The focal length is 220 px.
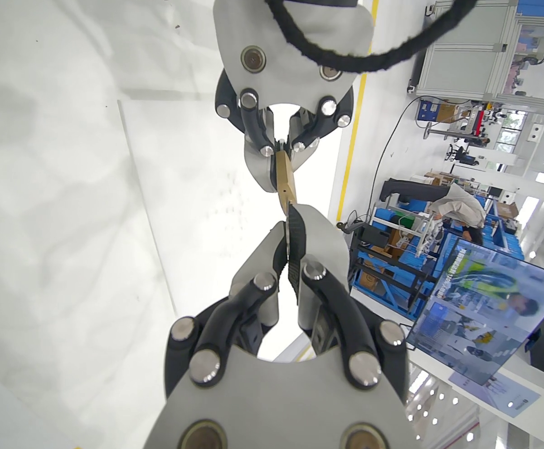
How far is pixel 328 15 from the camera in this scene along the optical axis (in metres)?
0.082

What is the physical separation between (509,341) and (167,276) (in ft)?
8.692

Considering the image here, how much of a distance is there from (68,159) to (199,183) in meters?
0.130

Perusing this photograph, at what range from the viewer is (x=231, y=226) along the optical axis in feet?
1.120

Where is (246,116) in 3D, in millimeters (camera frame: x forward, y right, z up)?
(118, -13, 60)

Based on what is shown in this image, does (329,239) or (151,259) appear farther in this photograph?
(151,259)

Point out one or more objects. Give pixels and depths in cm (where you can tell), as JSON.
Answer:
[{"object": "black braided cable", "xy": [347, 64]}, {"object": "lock", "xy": [286, 186], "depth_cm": 14.2}]

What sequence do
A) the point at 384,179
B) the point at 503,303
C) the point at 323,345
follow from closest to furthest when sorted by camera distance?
1. the point at 323,345
2. the point at 503,303
3. the point at 384,179

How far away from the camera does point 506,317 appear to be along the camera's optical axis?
1.575 m

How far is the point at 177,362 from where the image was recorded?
6.6 centimetres

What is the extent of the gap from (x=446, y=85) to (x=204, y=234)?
334.6cm

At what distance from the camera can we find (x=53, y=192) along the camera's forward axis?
0.184 m

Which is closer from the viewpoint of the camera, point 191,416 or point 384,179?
point 191,416

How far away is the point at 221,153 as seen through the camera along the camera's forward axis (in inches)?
11.08

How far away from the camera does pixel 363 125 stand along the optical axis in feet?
6.651

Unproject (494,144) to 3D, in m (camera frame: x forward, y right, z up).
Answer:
(4.949, 5.719, 2.035)

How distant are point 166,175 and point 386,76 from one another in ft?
8.466

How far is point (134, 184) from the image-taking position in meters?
0.229
